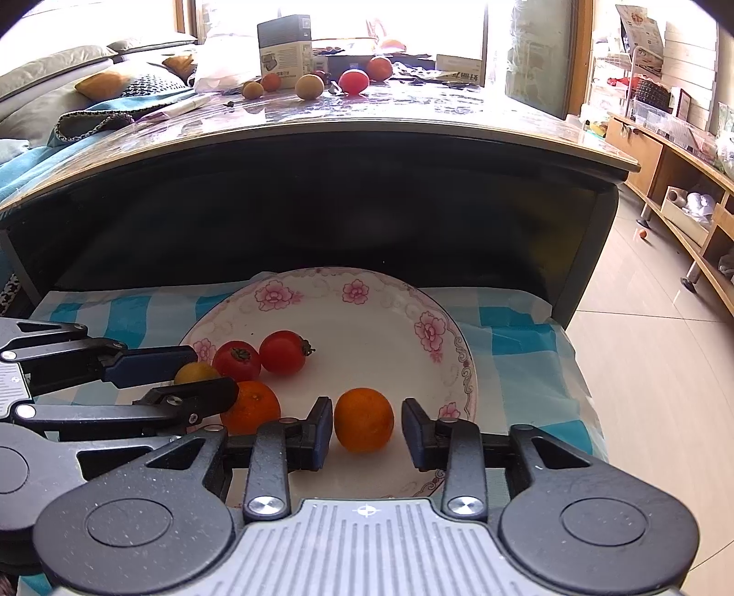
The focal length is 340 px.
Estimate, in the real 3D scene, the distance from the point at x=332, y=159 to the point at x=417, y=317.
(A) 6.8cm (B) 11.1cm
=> (B) 11.1cm
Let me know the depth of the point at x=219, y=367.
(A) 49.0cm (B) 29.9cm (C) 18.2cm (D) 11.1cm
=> (C) 18.2cm
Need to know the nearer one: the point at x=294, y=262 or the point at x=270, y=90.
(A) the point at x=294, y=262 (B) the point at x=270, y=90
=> (A) the point at x=294, y=262
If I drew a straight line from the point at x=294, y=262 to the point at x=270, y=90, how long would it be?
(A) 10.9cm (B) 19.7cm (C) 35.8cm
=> (C) 35.8cm
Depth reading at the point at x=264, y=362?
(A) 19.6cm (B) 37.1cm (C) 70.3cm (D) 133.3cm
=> (A) 19.6cm
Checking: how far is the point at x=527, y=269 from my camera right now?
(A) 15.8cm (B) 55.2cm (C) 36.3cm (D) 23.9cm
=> (D) 23.9cm
